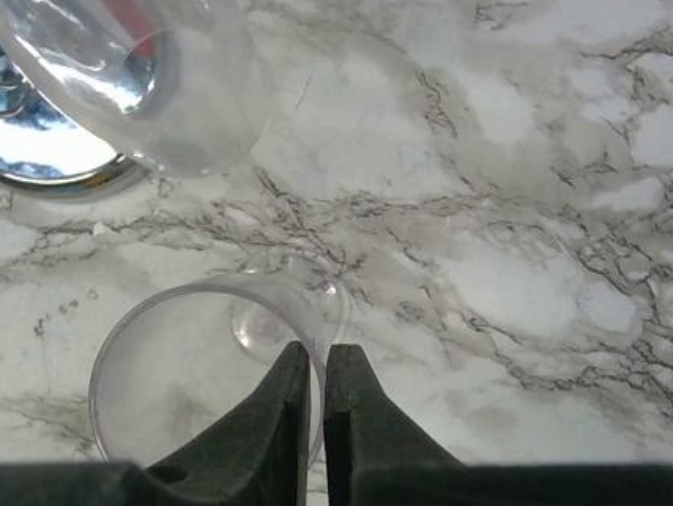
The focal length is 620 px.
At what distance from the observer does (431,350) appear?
34.5 centimetres

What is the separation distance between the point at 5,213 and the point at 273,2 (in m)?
0.190

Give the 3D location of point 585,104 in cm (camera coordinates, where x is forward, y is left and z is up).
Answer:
(34.0, -13.7, 8.1)

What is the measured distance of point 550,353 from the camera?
1.124 feet

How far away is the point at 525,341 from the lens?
0.343 metres

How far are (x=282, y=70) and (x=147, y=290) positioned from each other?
5.65 inches

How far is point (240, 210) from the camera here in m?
0.347

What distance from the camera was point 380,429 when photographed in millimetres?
90

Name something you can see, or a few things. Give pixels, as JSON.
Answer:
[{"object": "clear wine glass", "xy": [183, 371]}]

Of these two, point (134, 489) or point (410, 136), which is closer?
point (134, 489)

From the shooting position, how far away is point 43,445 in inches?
13.88

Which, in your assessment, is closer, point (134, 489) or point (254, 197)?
point (134, 489)

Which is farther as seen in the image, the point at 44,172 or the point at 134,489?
the point at 44,172

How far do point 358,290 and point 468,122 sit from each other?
0.363 feet

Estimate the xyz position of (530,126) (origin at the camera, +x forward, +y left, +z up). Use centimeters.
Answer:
(34.1, -10.7, 6.9)

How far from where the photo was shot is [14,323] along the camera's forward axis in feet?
1.154

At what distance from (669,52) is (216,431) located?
1.135ft

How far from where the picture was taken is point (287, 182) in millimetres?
346
